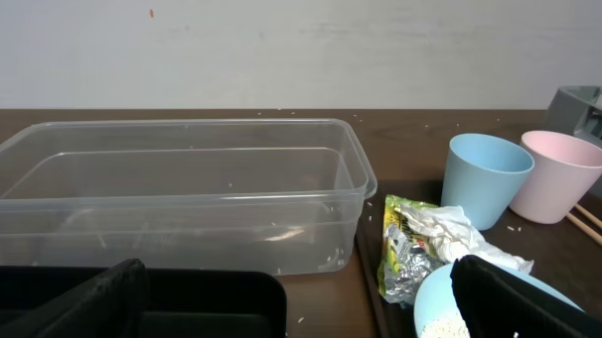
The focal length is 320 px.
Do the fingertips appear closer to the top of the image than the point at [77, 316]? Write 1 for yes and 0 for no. 1
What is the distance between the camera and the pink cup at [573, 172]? About 300 millimeters
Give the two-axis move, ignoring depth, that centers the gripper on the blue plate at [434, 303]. Right: 94 millimeters, then down: 117 millimeters
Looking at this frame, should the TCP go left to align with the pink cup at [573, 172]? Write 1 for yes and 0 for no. 0
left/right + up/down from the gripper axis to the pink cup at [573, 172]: Right: 256 millimeters, then down: 71 millimeters
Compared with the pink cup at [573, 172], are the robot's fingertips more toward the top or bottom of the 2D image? Bottom
